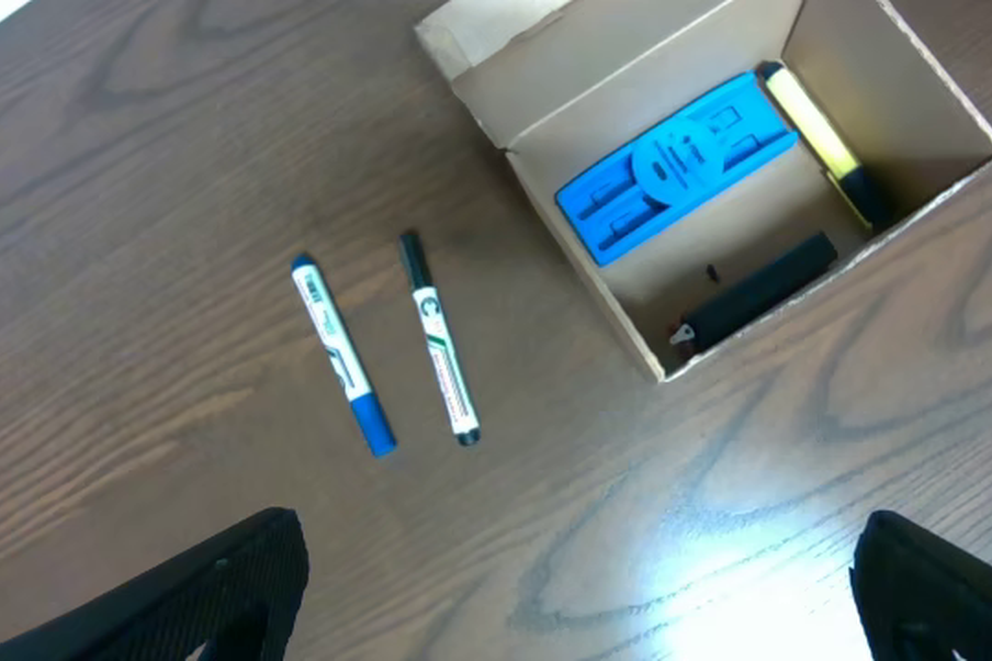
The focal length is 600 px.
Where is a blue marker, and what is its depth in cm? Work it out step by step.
Position in the image: (305, 274)
Opposite edges: (299, 258), (387, 454)
Size in the image = √((387 - 299)² + (454 - 258)²) = 215 px
True size ≈ 13.8 cm
Distance from the camera = focal length · true size / size in the image = 600 · 13.8 / 215 = 38.5 cm
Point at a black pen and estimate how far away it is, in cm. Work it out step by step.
Position in the image: (462, 412)
Opposite edges: (404, 234), (471, 444)
Size in the image = √((471 - 404)² + (444 - 234)²) = 220 px
True size ≈ 13.9 cm
Distance from the camera = focal length · true size / size in the image = 600 · 13.9 / 220 = 37.9 cm
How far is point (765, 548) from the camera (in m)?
0.351
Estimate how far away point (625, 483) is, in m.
0.362
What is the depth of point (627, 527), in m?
0.359
